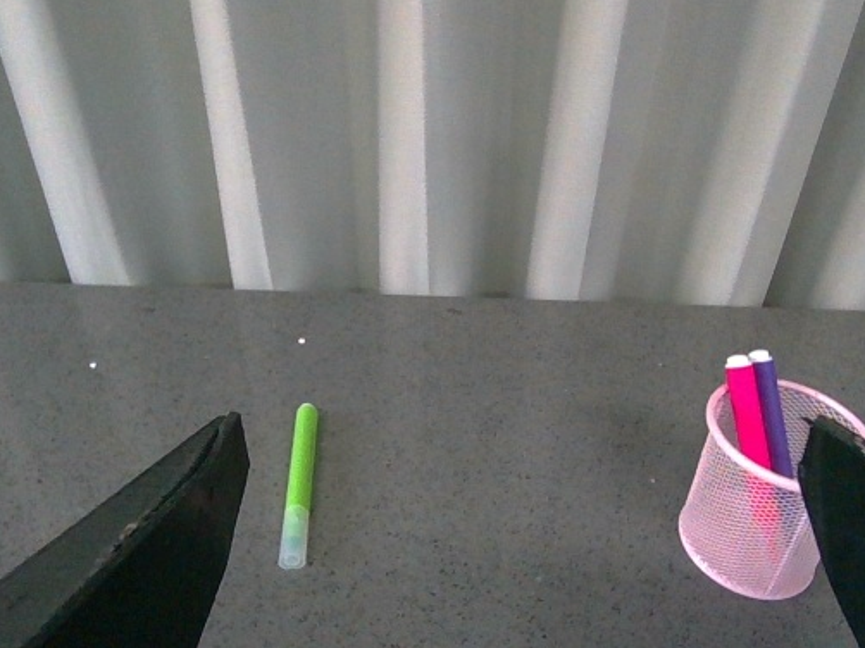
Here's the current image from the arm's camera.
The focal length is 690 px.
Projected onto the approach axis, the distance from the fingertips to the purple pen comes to 23.9 centimetres.
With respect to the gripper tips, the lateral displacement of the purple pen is 16.5 centimetres right.
